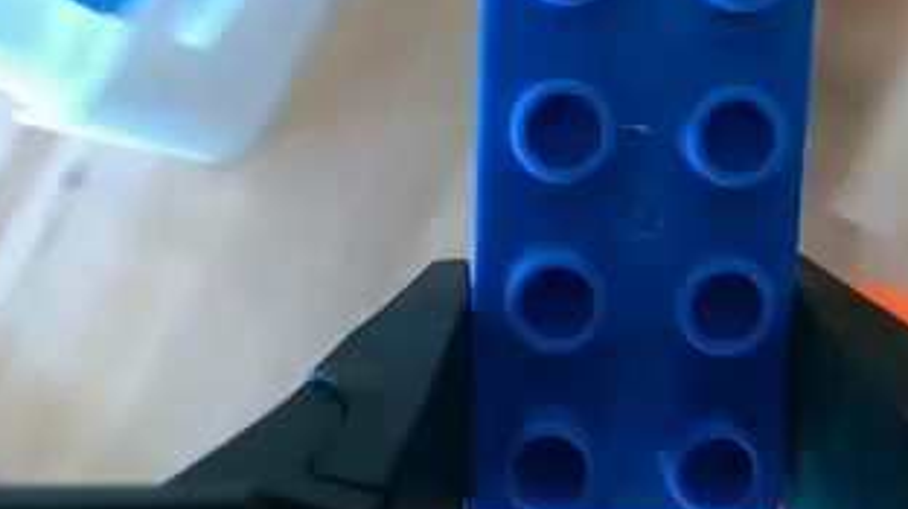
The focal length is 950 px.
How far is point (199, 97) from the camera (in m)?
0.29
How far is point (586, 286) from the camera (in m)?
0.09
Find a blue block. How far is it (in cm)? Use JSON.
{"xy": [647, 167], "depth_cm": 8.9}
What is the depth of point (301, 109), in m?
0.32
